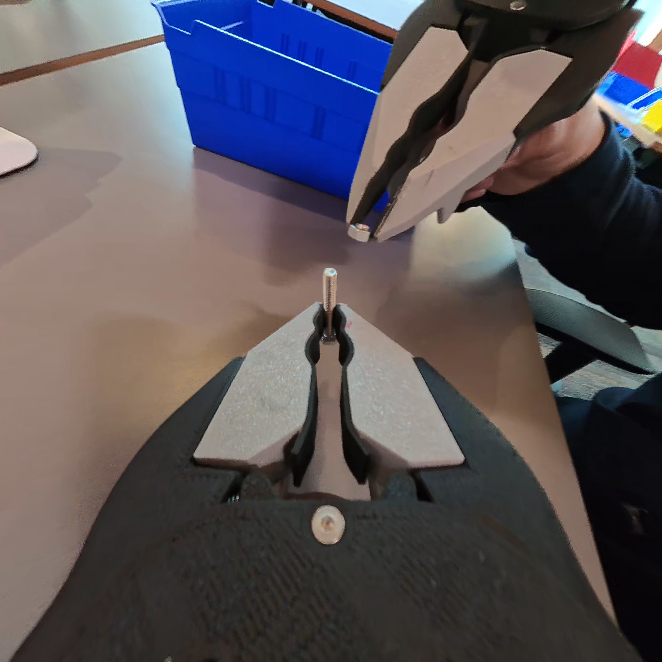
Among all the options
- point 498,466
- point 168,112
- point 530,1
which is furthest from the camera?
point 168,112

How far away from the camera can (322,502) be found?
2.09 inches

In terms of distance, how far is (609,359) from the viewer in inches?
15.57

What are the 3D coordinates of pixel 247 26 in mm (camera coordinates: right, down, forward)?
(-104, -380, 346)

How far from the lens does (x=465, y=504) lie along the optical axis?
0.185ft

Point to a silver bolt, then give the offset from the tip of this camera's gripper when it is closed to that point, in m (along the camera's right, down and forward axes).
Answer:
(329, 286), offset (0.000, -0.004, -0.035)

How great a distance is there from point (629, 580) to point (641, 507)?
5.6cm

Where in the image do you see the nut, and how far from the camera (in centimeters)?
(359, 232), 12.0 centimeters

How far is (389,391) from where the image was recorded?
8.2 cm

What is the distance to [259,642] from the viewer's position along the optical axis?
0.124ft

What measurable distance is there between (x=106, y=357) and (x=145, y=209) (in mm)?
140

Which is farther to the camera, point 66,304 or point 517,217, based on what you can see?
point 517,217

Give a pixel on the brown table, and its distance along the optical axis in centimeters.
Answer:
(143, 286), 19.4 centimeters

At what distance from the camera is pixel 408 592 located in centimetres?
4.2

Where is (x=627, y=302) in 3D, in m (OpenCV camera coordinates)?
(0.324, -0.031, 0.303)

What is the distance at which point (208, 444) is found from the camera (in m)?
0.067

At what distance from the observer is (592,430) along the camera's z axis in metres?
0.294

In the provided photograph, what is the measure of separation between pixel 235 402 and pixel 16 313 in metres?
0.182

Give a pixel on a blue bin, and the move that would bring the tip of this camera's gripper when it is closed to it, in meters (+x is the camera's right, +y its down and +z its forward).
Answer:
[279, 107], offset (-0.046, -0.189, 0.101)

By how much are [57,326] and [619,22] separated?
12.09 inches

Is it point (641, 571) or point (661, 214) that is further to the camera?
point (661, 214)
